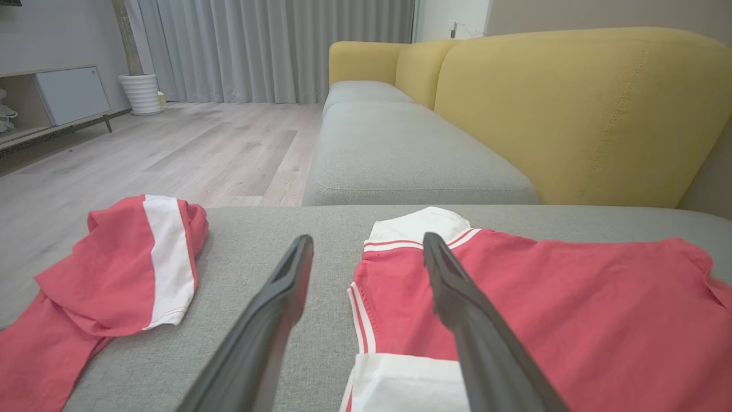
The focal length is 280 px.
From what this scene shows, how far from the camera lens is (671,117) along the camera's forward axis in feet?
1.682

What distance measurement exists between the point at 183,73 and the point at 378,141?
3.649m

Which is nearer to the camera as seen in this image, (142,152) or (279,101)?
(142,152)

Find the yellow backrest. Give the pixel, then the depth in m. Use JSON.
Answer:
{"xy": [572, 114], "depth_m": 0.614}

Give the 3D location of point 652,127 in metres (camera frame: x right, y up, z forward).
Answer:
(0.564, 0.178, 0.523)

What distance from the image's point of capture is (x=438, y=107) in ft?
4.771

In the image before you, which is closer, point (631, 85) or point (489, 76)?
point (631, 85)

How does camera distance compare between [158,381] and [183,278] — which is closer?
[158,381]

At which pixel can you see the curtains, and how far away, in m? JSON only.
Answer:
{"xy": [269, 46], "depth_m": 3.221}

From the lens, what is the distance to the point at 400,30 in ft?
10.687

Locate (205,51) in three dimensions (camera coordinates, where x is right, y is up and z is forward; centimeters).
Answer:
(-188.3, 194.1, 317.1)

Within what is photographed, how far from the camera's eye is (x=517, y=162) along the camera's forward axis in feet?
2.635

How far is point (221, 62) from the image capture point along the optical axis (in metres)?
3.236

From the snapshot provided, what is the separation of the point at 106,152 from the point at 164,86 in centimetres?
210.9

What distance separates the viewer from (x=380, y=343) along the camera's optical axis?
0.224 meters

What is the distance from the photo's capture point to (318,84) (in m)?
3.471

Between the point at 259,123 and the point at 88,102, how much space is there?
1.194m

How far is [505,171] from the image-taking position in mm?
690

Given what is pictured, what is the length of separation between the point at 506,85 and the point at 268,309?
1024 millimetres
